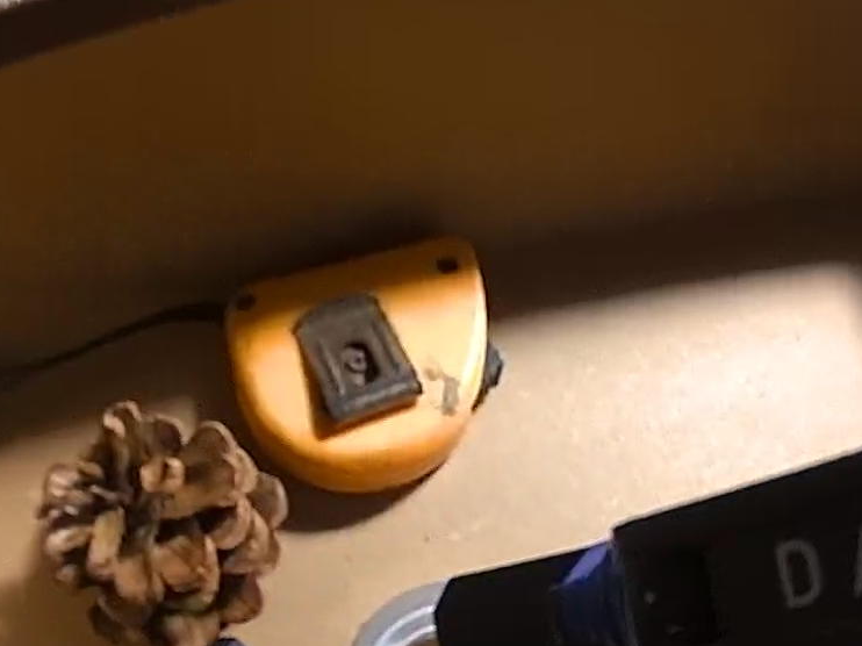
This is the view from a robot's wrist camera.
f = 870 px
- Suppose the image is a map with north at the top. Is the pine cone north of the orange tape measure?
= no
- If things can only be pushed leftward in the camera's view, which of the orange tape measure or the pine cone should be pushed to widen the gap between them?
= the pine cone
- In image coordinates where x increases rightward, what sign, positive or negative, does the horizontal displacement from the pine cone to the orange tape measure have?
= positive
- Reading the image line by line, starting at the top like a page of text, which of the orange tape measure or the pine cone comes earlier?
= the orange tape measure
